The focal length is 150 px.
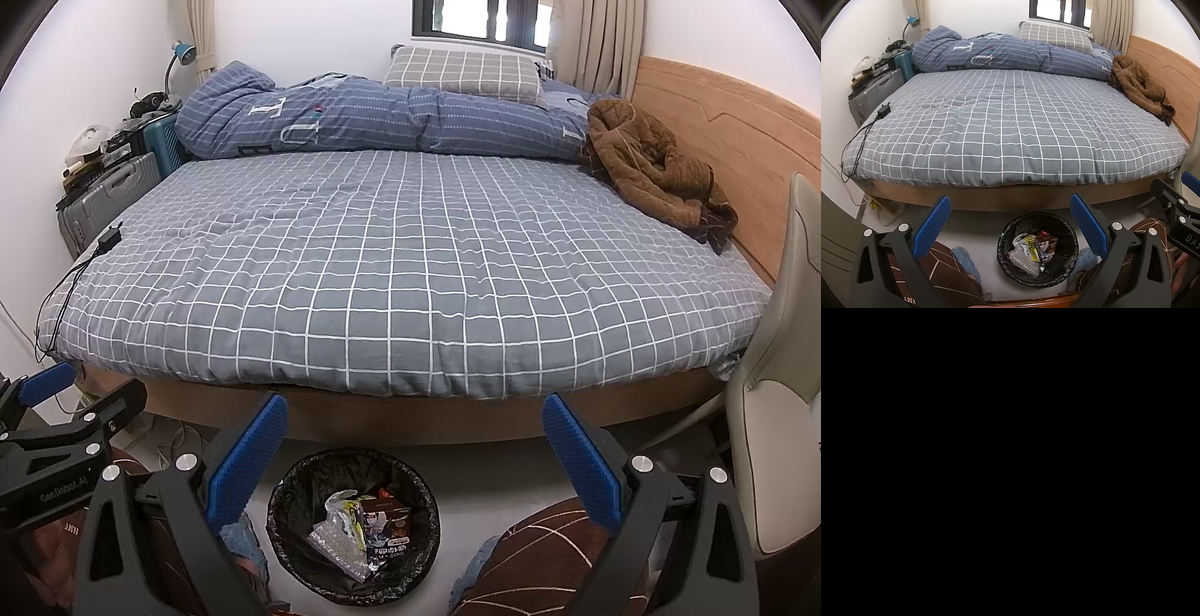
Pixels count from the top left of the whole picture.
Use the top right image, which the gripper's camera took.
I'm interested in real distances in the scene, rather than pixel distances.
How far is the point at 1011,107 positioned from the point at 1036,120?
0.370ft

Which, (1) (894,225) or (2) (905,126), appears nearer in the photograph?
(2) (905,126)

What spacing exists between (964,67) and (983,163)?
920mm

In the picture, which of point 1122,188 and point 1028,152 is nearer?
point 1028,152

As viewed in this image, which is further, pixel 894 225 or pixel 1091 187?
pixel 894 225

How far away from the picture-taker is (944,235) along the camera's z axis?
0.645m

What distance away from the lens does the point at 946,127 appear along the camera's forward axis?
1.349 feet

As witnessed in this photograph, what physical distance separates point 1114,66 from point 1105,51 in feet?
1.080

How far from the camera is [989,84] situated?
0.681 m

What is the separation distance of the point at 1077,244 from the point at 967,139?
496 mm

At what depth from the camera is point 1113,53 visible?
37.81 inches

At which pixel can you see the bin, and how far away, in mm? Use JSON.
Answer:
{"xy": [1037, 249], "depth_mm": 489}

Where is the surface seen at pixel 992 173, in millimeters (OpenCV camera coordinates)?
(-42, 45, 335)

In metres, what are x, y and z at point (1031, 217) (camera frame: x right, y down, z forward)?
(0.079, 0.233, 0.511)

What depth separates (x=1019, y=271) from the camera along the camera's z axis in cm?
41.4

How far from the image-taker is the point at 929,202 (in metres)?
0.480

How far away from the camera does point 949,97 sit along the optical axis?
1.839ft

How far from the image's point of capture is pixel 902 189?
1.390 feet
